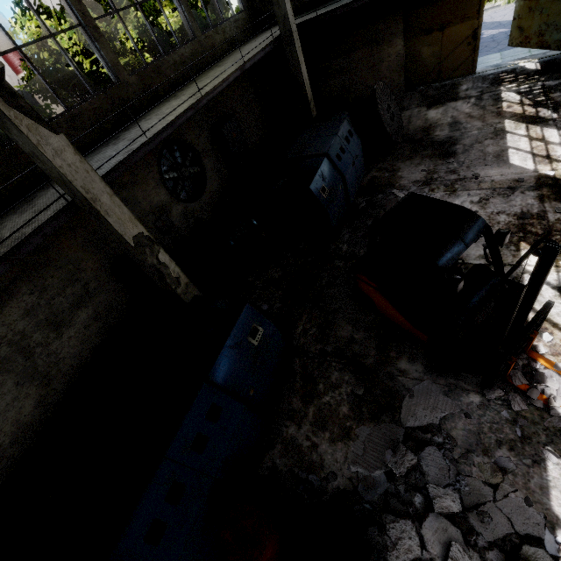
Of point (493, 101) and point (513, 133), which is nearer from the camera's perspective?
point (513, 133)

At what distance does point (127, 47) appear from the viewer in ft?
45.0

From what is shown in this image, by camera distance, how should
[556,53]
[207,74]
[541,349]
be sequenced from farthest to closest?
1. [556,53]
2. [207,74]
3. [541,349]

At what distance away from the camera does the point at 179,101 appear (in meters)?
8.06

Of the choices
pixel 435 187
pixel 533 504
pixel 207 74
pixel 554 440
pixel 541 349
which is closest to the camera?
pixel 533 504

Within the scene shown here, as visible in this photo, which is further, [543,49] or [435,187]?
[543,49]

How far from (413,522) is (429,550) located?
27cm

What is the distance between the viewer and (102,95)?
24.9 feet

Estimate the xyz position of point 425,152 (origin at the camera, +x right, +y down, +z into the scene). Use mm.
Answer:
(4861, -4303, 9398)

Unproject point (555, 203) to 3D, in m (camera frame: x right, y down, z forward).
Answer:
(6.22, -1.74, 6.35)

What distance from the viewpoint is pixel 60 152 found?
4387 millimetres

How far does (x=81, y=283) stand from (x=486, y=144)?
12429mm

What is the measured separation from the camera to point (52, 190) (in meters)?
6.02

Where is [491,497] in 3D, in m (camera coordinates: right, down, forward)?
(2.79, 2.87, 3.71)

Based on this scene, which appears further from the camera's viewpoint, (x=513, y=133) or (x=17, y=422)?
(x=513, y=133)

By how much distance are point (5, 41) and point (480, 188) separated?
308 feet

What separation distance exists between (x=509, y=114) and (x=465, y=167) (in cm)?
316

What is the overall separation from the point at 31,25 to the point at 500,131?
18.6 m

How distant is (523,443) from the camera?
395 centimetres

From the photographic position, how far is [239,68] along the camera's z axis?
28.1 feet

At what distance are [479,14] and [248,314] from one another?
14.5 m

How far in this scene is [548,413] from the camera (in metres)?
4.07

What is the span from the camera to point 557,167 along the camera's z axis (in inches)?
277
